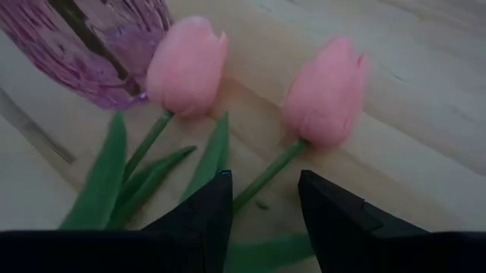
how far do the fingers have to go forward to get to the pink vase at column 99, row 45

1.3 centimeters.

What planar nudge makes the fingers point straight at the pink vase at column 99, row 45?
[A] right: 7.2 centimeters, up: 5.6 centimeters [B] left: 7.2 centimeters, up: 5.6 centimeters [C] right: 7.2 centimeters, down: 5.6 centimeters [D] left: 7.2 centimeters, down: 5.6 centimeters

B

